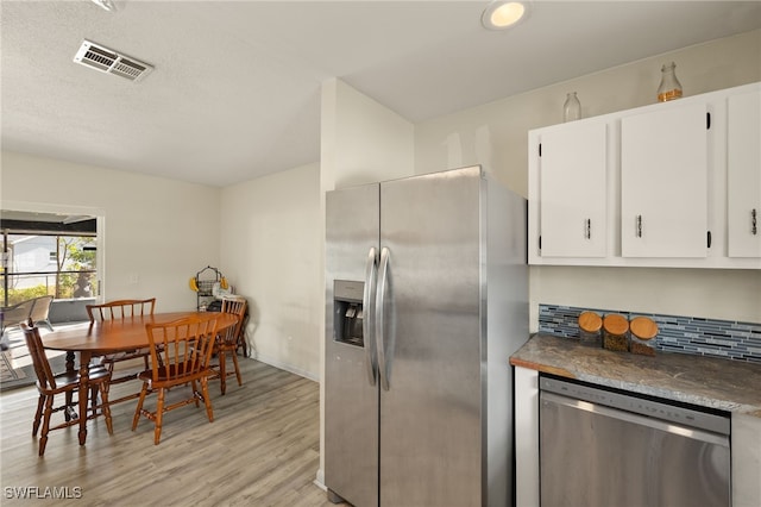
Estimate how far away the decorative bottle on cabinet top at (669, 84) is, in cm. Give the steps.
Edge pixels: (669, 62), (669, 101)
Actual span ≈ 19.0 cm
Span in pixels = 101 - 62 = 39 px
Focal length ≈ 320 px
Distance = focal length × actual span / span in pixels = 320 × 19.0 / 39 = 155.9 cm
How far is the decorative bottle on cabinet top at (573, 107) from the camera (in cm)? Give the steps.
Edge pixels: (571, 91), (571, 121)
Actual span ≈ 17.0 cm
Span in pixels = 121 - 91 = 30 px
Distance = focal length × actual span / span in pixels = 320 × 17.0 / 30 = 181.3 cm
